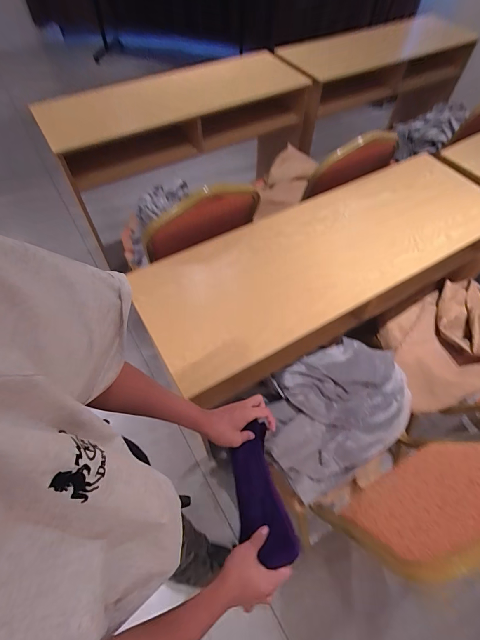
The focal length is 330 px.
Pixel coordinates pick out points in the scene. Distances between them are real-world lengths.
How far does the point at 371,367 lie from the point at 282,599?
2.745 feet

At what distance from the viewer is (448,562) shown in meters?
0.509

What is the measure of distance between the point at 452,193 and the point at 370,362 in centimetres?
62.3

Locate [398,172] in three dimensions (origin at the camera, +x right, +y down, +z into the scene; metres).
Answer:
(0.537, -0.498, 1.118)

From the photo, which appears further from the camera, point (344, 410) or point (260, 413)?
point (344, 410)

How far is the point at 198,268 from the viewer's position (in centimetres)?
94.5

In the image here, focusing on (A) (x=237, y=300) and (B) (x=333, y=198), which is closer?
(A) (x=237, y=300)

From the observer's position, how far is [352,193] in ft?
3.499

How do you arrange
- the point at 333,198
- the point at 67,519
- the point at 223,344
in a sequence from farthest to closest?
1. the point at 333,198
2. the point at 223,344
3. the point at 67,519

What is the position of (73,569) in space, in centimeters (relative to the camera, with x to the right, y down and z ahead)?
(-15.0, 22.5, 29.9)

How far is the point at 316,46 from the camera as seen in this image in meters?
1.529

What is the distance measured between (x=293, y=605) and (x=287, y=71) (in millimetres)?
2194

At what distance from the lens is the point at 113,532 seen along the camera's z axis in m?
0.348

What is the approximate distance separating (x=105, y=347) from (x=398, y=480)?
30.18 inches

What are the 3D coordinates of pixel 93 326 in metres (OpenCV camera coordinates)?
(-0.155, 0.007, 0.350)

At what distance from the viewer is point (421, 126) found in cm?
160.0

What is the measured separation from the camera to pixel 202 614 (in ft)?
1.410

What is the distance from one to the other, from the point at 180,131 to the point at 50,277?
1.356m

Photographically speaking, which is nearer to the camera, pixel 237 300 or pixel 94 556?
pixel 94 556

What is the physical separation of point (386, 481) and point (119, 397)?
697 mm

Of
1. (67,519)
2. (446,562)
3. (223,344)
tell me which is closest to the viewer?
(67,519)

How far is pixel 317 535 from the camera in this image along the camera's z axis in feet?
4.009

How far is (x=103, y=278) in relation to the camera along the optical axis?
0.384 meters
